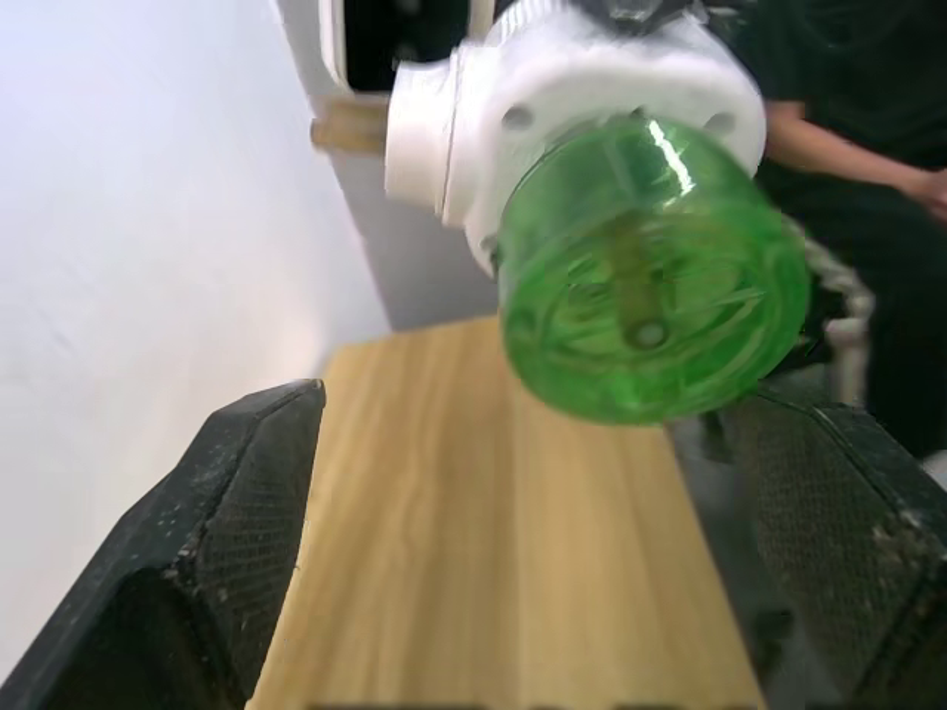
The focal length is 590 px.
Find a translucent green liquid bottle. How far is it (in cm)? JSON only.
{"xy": [656, 277], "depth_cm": 8.1}
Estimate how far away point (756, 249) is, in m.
0.08
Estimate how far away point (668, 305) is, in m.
0.08
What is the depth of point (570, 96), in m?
0.09
